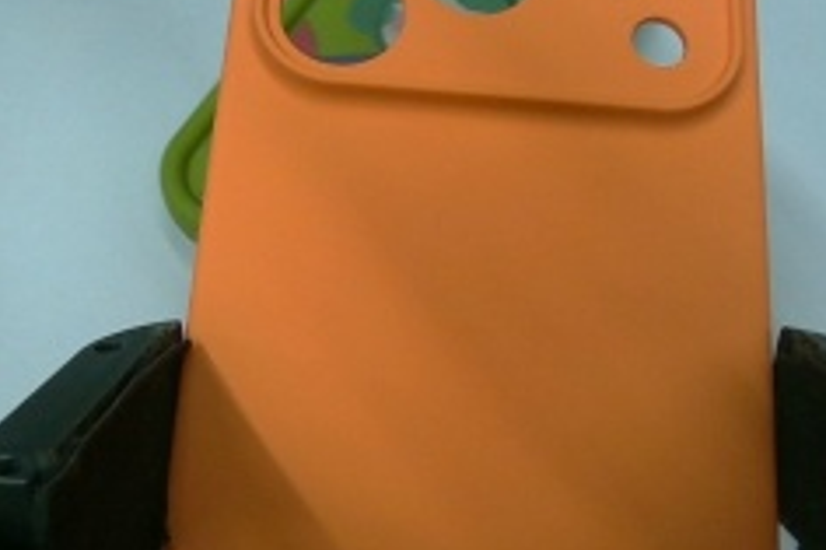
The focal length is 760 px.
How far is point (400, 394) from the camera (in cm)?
8.6
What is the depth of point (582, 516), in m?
0.084
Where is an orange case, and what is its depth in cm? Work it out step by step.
Position in the image: (474, 516)
Edges: (194, 308), (768, 308)
Size in the image = 768 - 194 = 574 px
Physical size ≈ 6.7 cm
Distance = focal length * physical size / size in the image = 760 * 6.7 / 574 = 8.9 cm
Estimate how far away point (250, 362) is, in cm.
8.7
